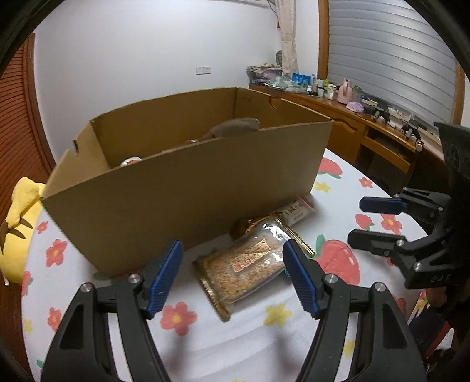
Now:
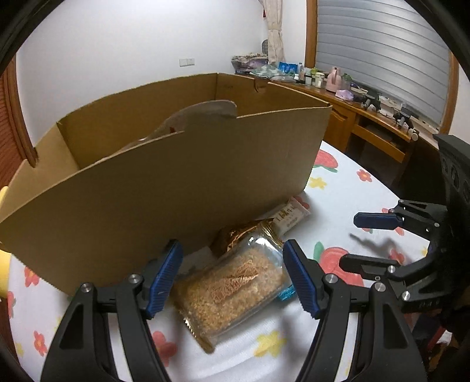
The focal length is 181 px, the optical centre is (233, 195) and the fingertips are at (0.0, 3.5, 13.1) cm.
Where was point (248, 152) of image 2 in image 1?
[266, 156]
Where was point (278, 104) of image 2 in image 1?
[290, 119]
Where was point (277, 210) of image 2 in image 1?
[286, 206]
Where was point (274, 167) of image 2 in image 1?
[285, 169]
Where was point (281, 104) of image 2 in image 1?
[293, 119]
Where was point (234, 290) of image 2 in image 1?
[250, 263]
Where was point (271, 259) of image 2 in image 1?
[280, 240]
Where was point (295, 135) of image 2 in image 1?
[302, 145]
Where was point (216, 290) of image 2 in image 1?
[236, 263]
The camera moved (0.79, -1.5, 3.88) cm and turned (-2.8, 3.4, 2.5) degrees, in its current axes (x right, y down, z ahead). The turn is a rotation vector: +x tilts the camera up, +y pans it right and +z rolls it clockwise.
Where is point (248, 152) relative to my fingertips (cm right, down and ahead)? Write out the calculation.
Same point in image 1: (266, 156)
Lens distortion: small
With the camera's turn undone = (266, 156) rotated by (2.8, -3.4, -2.5) degrees = (253, 146)
Shift in y = 146 − 152 = -6 px, too small to triangulate
Estimated depth ≈ 11.7 cm
Right of the camera = (x − centre x) × depth ÷ focal length = (248 − 233) × 11.7 ÷ 181 = 1.0 cm
Down from the camera = (y − centre y) × depth ÷ focal length = (152 − 195) × 11.7 ÷ 181 = -2.8 cm
From the fingertips = (right, down, depth) − fingertips = (1.0, -2.8, 11.7) − (0.0, 3.5, 13.1) = (1.0, -6.3, -1.4) cm
Would closing now pinch that exact spot? no
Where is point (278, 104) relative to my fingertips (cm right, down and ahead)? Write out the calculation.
Same point in image 1: (290, 119)
Lens distortion: too large to triangulate
Estimated depth ≈ 20.0 cm
Right of the camera ≈ 5.6 cm
Down from the camera ≈ -11.2 cm
From the fingertips = (right, down, depth) − fingertips = (5.6, -11.2, 20.0) − (0.0, 3.5, 13.1) = (5.6, -14.7, 6.9) cm
Would closing now pinch that exact spot? no
